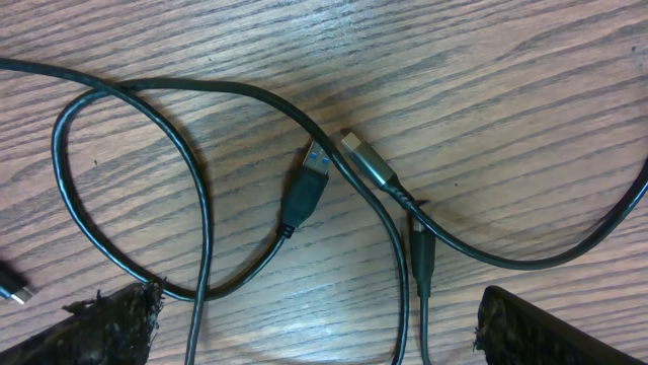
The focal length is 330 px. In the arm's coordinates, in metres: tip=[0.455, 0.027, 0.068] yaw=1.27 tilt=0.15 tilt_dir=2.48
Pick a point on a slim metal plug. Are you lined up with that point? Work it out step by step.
Slim metal plug: pixel (367, 163)
Going straight down, the gripper lands at: (314, 216)
Error right in the image ≈ 0.023 m
Error up in the image ≈ 0.026 m
Image right, in the arm's axes = (cos(yaw), sin(yaw)) = (cos(1.27), sin(1.27)) = (0.296, 0.955)
Image up, in the arm's axes = (-sin(yaw), cos(yaw)) = (-0.955, 0.296)
Move = error right * image right + error up * image up = 0.023 * (0.296, 0.955) + 0.026 * (-0.955, 0.296) = (-0.018, 0.030) m
New position = tip + move = (0.455, 0.027) + (-0.018, 0.030) = (0.437, 0.057) m
Length of the move = sqrt((-0.018)^2 + 0.030^2) = 0.035 m
Lined up (within 0.02 m)? 0.035 >= 0.02, so no
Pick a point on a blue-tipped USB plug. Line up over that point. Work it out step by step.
Blue-tipped USB plug: pixel (309, 176)
Going straight down, the gripper lands at: (314, 216)
Error right in the image ≈ -0.003 m
Error up in the image ≈ 0.019 m
Image right, in the arm's axes = (cos(yaw), sin(yaw)) = (cos(1.27), sin(1.27)) = (0.296, 0.955)
Image up, in the arm's axes = (-sin(yaw), cos(yaw)) = (-0.955, 0.296)
Move = error right * image right + error up * image up = -0.003 * (0.296, 0.955) + 0.019 * (-0.955, 0.296) = (-0.019, 0.003) m
New position = tip + move = (0.455, 0.027) + (-0.019, 0.003) = (0.436, 0.030) m
Length of the move = sqrt((-0.019)^2 + 0.003^2) = 0.019 m
Lined up before the move (within 0.02 m)? 0.019 < 0.02, so yes
